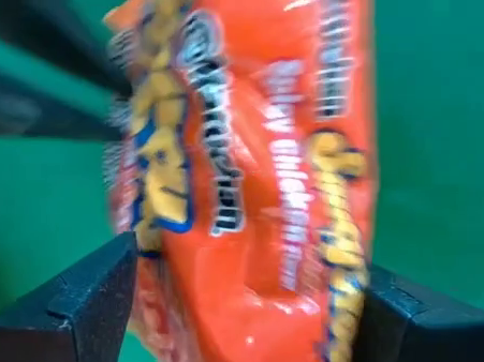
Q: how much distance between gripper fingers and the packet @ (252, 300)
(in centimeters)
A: 3.4 cm
